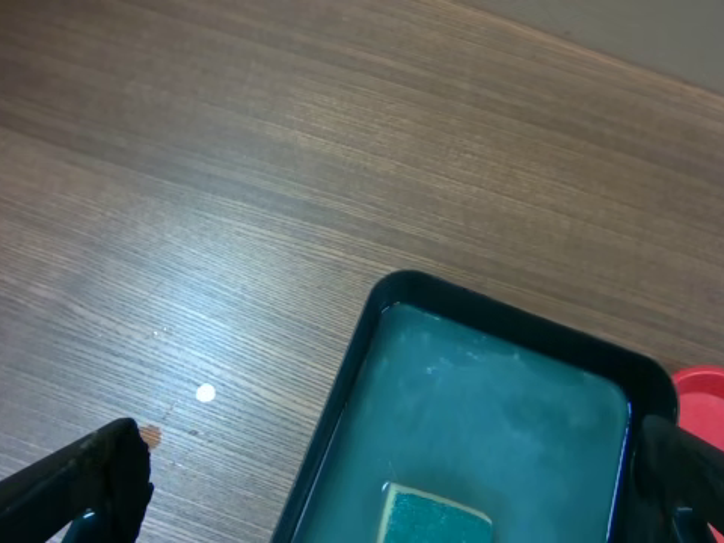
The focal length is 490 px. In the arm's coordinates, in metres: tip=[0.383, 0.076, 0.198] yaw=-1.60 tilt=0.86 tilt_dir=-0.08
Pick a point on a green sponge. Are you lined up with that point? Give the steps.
Green sponge: at (426, 519)
Going straight down, the gripper lands at: (365, 467)
Offset right in the image: about 0.031 m
Offset up in the image: about -0.025 m
Image right, in the arm's axes = (cos(yaw), sin(yaw)) = (cos(-1.60), sin(-1.60)) = (-0.029, -1.000)
Image up, in the arm's axes = (-sin(yaw), cos(yaw)) = (1.000, -0.029)
Move = offset right * image right + offset up * image up = 0.031 * (-0.029, -1.000) + (-0.025) * (1.000, -0.029) = (-0.026, -0.030) m
Goal = tip + move = (0.383, 0.076) + (-0.026, -0.030) = (0.357, 0.046) m
Distance to move = sqrt((-0.026)^2 + (-0.030)^2) = 0.040 m
Lined up (within 0.02 m)? 0.040 >= 0.02, so no
